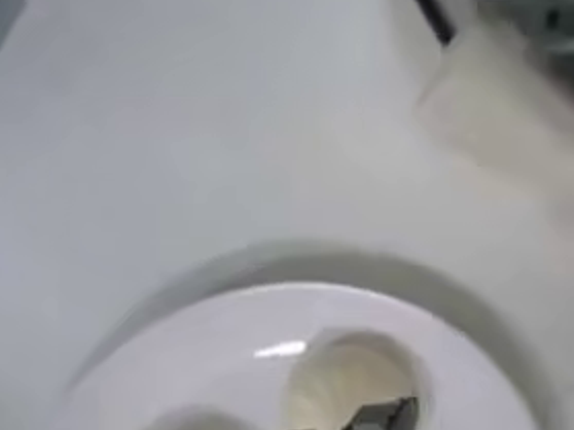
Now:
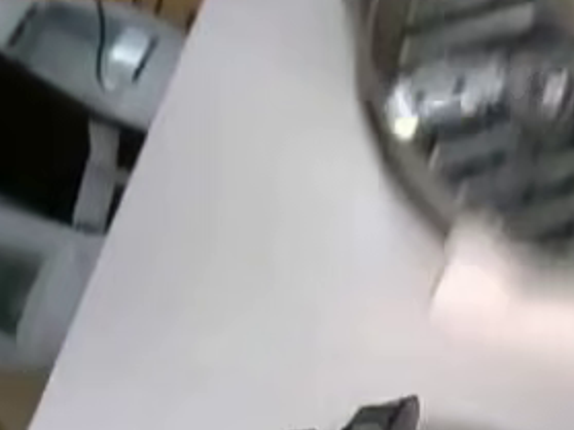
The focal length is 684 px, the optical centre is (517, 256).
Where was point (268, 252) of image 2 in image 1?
[236, 28]
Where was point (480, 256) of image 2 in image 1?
[485, 75]
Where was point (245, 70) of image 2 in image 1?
out of view
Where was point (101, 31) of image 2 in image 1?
out of view
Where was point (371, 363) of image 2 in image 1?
[333, 179]
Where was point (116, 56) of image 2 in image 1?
out of view
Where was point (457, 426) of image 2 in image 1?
[414, 267]
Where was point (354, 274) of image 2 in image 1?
[332, 77]
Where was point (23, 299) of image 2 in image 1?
out of view
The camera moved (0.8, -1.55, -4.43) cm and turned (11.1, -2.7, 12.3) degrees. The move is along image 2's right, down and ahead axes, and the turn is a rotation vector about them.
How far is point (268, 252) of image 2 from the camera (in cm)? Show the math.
Same point in image 1: (236, 28)
Lens distortion: small
Without the rotation = (236, 28) rotated by (-11.1, 2.7, -12.3) degrees = (256, 227)
Shift in y = 227 - 252 = -25 px
Pixels from centre = 227 - 256 = -29 px
Depth = (focal length * move down - pixels from centre * move ahead) / shift = (684 * (-1.55) - (-29) * (-4.43)) / (-25) = (-1060.2 - 128.47) / (-25) = -1188.67 / (-25) = 47.5 cm
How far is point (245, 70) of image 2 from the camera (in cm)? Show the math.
Same point in image 1: out of view, so can't triangulate
Depth: about 51.4 cm
